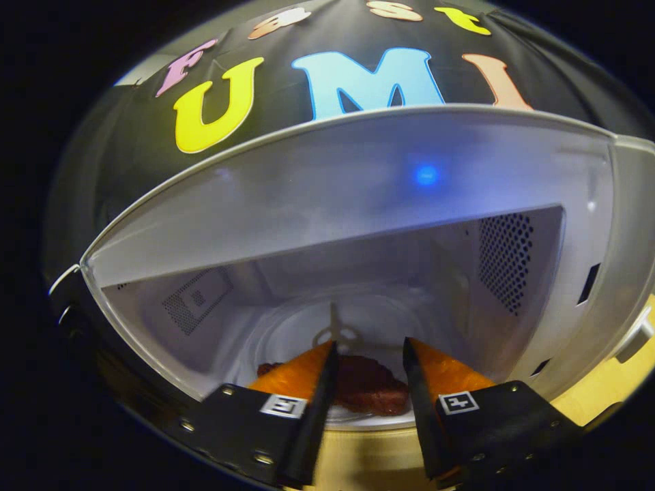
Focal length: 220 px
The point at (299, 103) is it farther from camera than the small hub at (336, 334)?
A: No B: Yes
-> B
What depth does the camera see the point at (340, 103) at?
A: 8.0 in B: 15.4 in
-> B
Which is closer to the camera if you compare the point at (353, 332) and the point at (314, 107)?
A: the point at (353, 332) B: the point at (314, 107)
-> A
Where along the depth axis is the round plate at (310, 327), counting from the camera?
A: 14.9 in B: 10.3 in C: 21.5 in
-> B
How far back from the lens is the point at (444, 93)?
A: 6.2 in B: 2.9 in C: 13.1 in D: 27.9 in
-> C
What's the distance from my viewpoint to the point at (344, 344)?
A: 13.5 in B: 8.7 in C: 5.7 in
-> B
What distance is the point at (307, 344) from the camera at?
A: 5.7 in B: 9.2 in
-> B
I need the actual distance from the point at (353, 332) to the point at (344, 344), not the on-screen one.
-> 0.8 in
